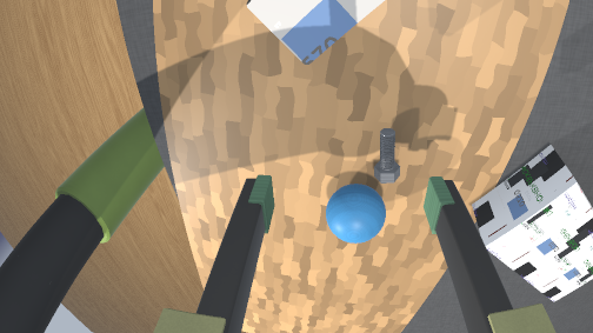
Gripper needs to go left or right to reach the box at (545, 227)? It's right for the box at (545, 227).
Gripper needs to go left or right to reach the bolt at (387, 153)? It's right for the bolt at (387, 153).
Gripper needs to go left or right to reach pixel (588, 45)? It's right for pixel (588, 45).
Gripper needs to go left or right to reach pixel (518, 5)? It's right for pixel (518, 5).
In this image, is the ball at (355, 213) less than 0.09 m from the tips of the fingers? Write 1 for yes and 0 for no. 1
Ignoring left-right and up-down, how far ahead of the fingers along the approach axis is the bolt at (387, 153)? 4.4 cm along the approach axis.
